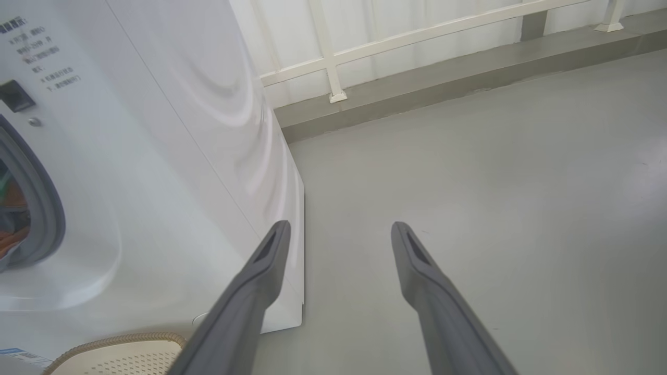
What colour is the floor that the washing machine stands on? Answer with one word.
Grey
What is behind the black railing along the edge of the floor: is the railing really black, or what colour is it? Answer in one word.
White
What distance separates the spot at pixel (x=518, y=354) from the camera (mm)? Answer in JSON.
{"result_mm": 372}
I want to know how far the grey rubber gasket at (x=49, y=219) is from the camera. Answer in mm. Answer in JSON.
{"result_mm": 280}
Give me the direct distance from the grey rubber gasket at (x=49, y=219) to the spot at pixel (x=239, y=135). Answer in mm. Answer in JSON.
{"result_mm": 246}
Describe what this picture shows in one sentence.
A gripper's two dark fingers reach over a smooth grey floor, with a white front-loading washing machine on the left, part of a woven-looking basket below it, and a white railing along the back.
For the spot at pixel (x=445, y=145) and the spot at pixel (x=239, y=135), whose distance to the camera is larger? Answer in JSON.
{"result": "spot at pixel (x=445, y=145)"}
